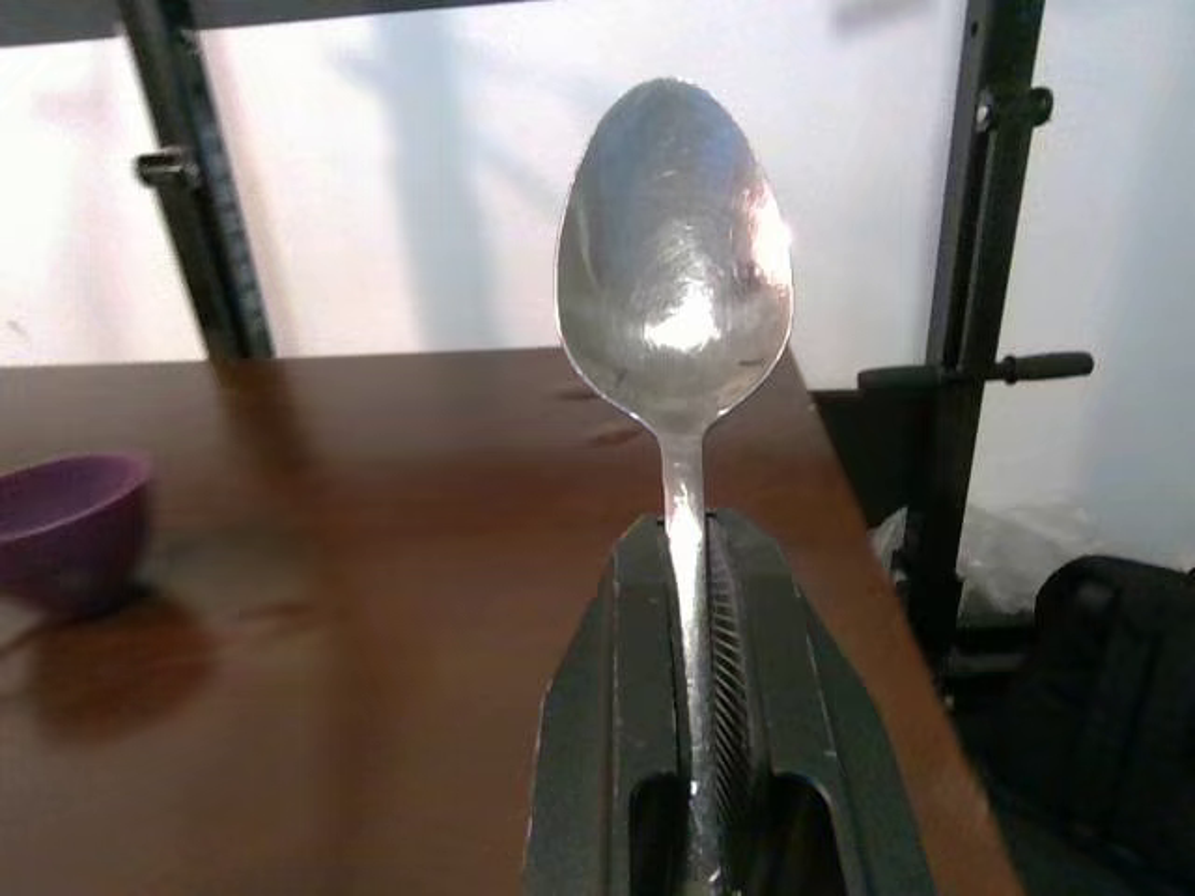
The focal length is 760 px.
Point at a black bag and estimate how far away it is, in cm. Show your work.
Pixel: (1126, 639)
Edge pixels: (1091, 557), (1091, 840)
Span in pixels = 840 - 557 = 283 px
True span ~ 32.1 cm
Distance from the camera = focal length * true span / span in pixels = 760 * 32.1 / 283 = 86.2 cm
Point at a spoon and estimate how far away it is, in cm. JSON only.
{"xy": [674, 271], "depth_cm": 11.9}
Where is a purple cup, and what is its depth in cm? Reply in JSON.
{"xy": [51, 564], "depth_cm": 34.1}
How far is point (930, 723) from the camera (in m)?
0.262
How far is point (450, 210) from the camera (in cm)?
93.3
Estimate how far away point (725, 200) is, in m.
0.123
